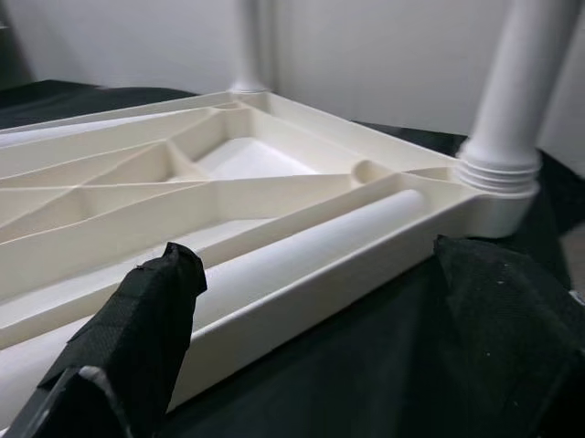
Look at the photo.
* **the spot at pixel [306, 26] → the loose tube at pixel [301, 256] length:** 42.9 cm
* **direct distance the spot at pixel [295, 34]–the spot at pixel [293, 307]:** 46.5 cm
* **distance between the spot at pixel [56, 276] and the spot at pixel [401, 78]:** 45.6 cm
